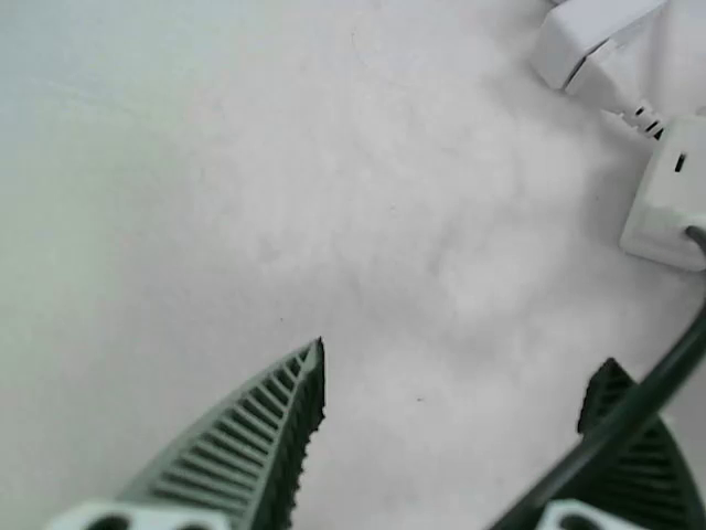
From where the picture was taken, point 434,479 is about 6.8in away.
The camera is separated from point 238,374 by 7.5in.
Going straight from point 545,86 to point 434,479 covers 6.3in.
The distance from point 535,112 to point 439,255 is 2.9in.
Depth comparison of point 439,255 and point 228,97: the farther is point 228,97.
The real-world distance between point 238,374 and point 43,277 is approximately 3.8in.
